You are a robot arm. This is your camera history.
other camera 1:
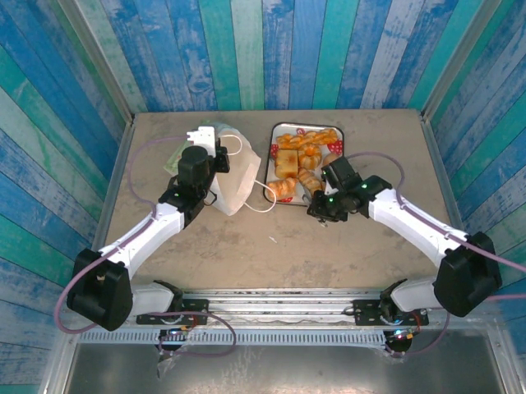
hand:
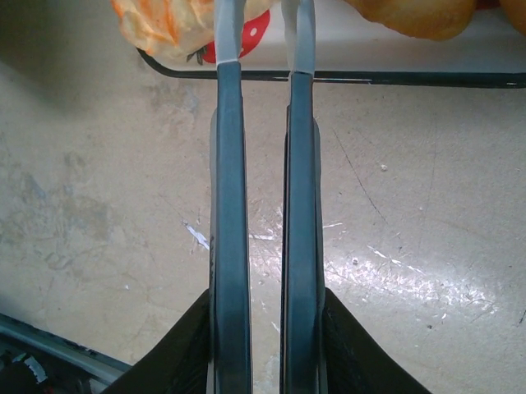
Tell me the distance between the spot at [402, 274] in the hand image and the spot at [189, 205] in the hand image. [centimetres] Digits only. 15.6
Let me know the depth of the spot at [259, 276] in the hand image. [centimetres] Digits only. 23.3
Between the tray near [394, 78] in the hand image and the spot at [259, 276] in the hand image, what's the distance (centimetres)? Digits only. 15.5
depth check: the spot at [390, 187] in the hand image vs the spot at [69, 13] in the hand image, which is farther spot at [69, 13] in the hand image
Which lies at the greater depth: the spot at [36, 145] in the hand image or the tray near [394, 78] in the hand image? spot at [36, 145] in the hand image
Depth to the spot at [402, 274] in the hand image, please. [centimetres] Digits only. 18.8
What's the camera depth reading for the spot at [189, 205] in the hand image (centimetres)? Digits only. 24.8
